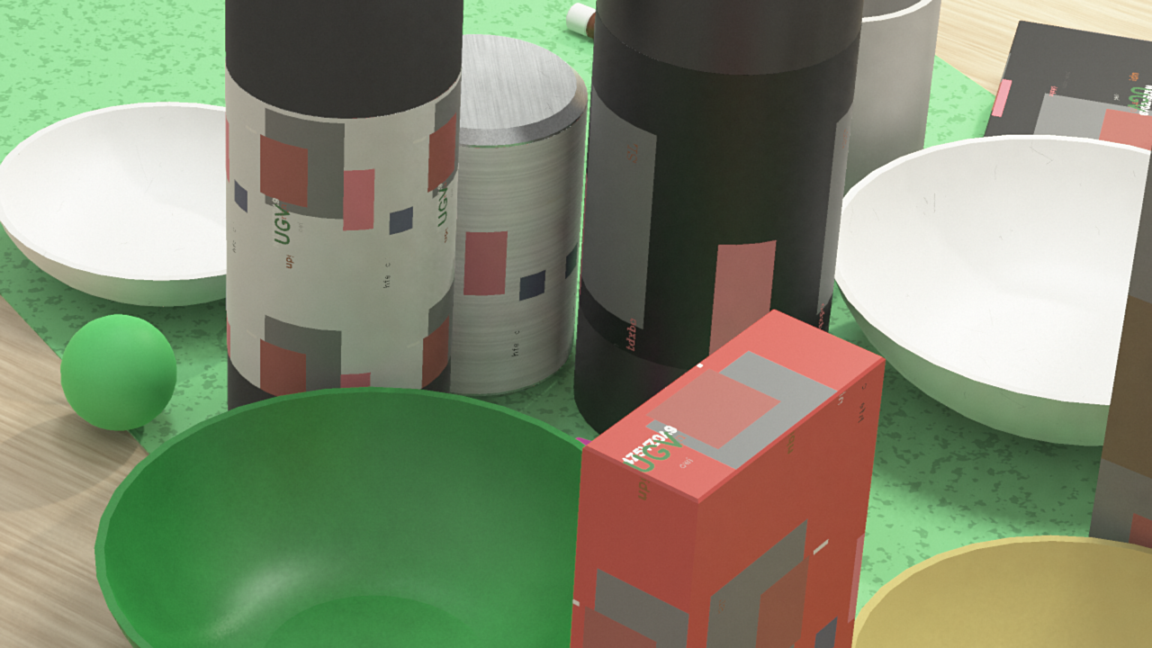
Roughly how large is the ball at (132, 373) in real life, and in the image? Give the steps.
Real size ≈ 3.9 cm
Edges: (60, 373), (176, 373)
Size in pixels = 176 - 60 = 116 px
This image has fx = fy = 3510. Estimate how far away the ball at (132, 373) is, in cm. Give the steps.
Distance from the camera = focal length * real size / size in pixels = 3510 * 3.9 / 116 = 118.0 cm
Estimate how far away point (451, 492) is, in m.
1.147
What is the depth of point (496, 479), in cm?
114.3
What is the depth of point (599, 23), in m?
1.152
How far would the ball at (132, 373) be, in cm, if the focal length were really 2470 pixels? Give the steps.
Distance from the camera = focal length * real size / size in pixels = 2470 * 3.9 / 116 = 83.0 cm
